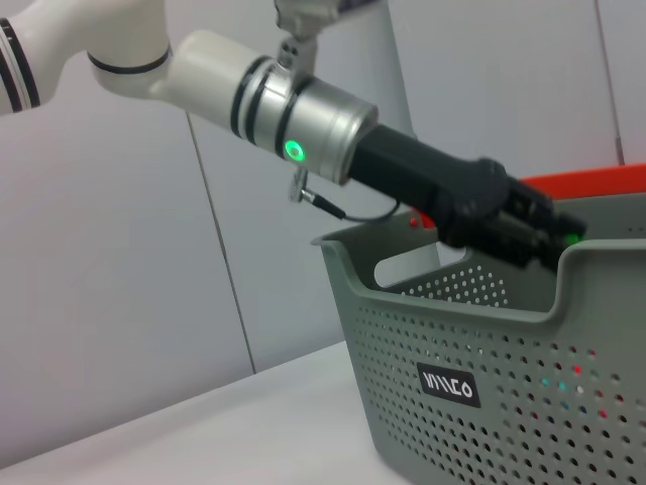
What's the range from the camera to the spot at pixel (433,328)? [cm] Approximately 39 cm
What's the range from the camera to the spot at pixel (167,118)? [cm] Approximately 84 cm
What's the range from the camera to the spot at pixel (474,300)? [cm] Approximately 61 cm
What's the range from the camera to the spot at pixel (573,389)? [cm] Approximately 30 cm
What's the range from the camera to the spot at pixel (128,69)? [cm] Approximately 51 cm
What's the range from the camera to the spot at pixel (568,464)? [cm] Approximately 32 cm
